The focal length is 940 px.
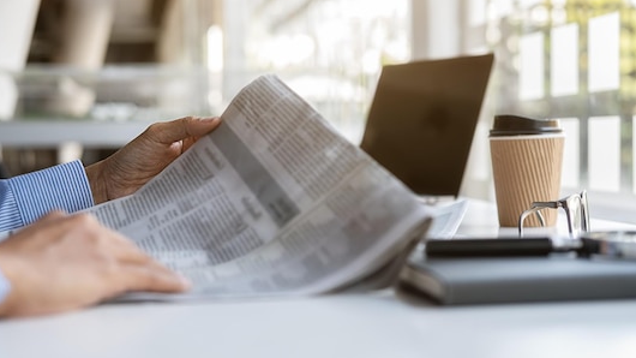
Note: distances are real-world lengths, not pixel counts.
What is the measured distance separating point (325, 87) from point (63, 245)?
10.6 feet

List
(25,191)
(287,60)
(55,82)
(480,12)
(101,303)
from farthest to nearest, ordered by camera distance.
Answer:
1. (287,60)
2. (55,82)
3. (480,12)
4. (25,191)
5. (101,303)

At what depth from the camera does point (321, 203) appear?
706mm

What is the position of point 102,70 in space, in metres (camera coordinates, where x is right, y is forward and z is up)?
(-0.95, 4.17, 0.48)

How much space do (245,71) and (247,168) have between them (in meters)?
3.31

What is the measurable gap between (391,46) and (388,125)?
56.1 inches

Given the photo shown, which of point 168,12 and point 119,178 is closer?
point 119,178

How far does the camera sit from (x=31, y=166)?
6803mm

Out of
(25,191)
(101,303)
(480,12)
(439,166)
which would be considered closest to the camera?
(101,303)

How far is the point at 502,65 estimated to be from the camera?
2.37m

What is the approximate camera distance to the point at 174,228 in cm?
79

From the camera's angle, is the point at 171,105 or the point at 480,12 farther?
the point at 171,105

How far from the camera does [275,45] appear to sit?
5.84 m

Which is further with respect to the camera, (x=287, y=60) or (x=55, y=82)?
(x=287, y=60)

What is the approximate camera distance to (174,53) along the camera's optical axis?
9840 millimetres

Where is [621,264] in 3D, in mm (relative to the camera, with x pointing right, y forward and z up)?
(209, 645, -59)

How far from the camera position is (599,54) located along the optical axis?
1735mm

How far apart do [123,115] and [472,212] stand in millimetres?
2732

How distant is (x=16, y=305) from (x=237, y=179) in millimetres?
290

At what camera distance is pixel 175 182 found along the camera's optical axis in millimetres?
867

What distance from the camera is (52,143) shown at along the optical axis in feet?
12.6

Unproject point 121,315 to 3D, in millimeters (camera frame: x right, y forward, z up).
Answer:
(-121, 580, -84)

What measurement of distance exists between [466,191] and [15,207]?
1641 millimetres
